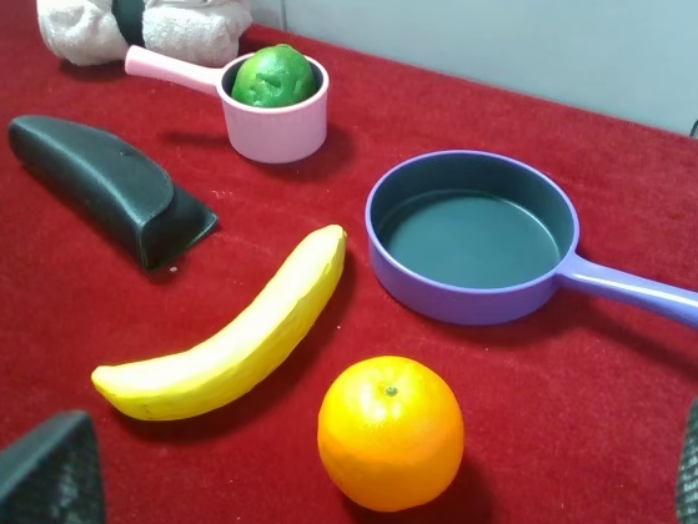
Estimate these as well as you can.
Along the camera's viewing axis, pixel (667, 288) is forty-five centimetres out.
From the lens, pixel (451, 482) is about forty-one centimetres away.
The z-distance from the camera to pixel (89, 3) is sixty-eight centimetres.
